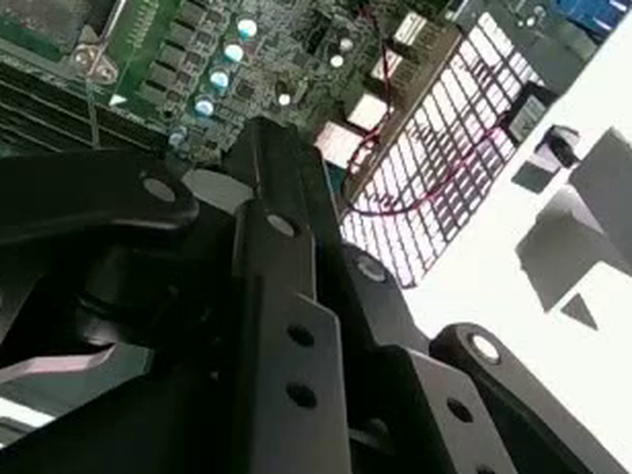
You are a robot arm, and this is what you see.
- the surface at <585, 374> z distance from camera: 49.4 centimetres
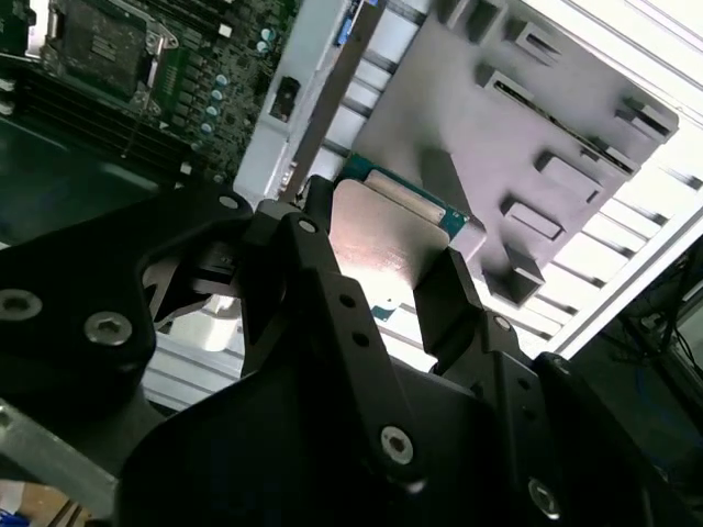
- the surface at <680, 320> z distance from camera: 128.2 centimetres
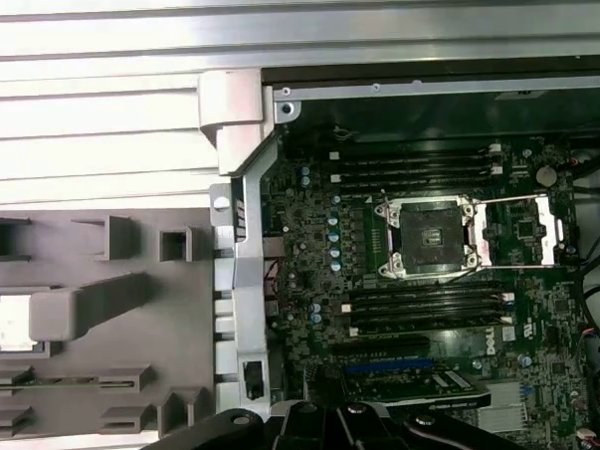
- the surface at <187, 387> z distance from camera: 36.6 centimetres
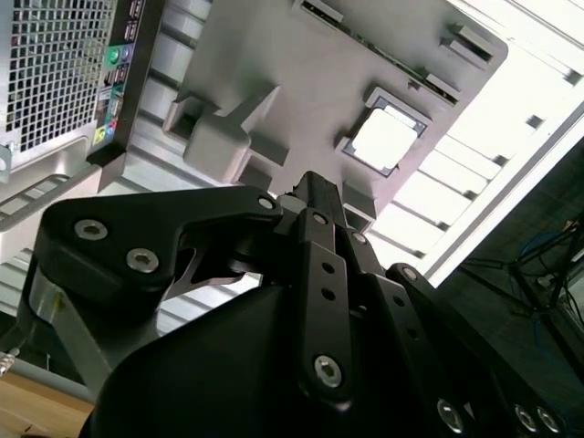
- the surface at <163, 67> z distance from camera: 31.5 centimetres
